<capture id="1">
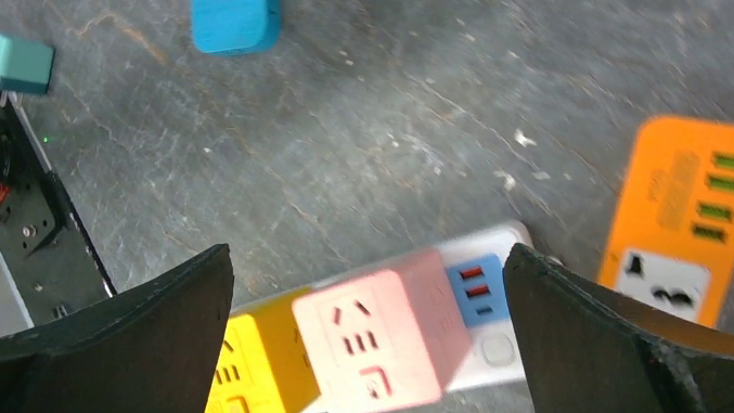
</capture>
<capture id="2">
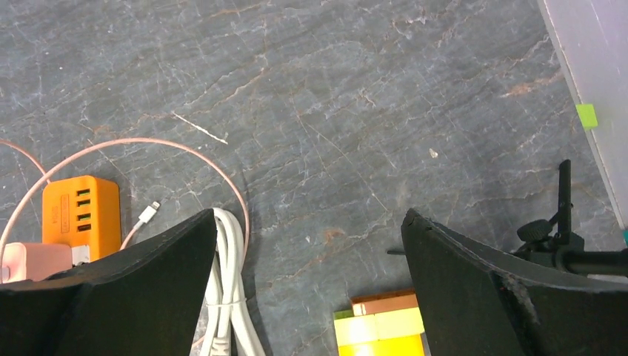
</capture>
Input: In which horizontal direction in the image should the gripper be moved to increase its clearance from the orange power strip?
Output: Right.
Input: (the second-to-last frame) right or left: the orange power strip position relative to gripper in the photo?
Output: Right.
